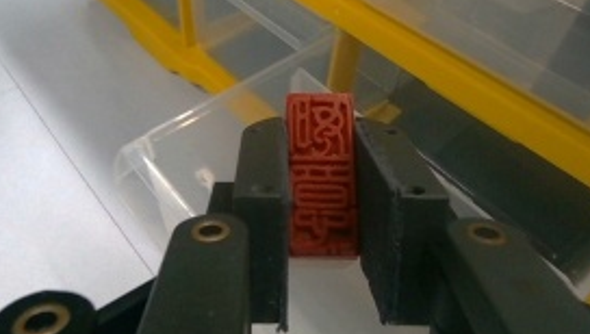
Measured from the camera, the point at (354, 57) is 7.7 inches away.
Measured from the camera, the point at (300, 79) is 7.0 inches away.
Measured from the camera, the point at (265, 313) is 3.0 inches away.
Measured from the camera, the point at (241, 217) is 2.9 inches away.
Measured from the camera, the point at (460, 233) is 2.8 inches away.
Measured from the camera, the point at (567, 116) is 5.4 inches away.
